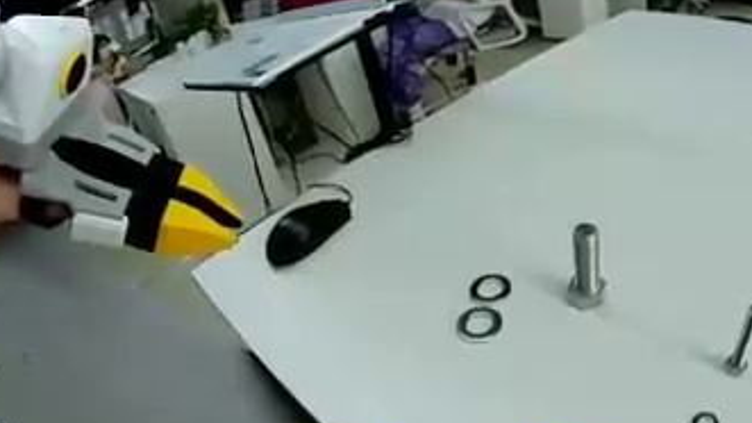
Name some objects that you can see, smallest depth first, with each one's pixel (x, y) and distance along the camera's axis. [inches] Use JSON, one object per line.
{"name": "large metal bolt", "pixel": [587, 287], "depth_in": 13.9}
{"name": "black computer mouse", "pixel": [296, 235], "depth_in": 20.1}

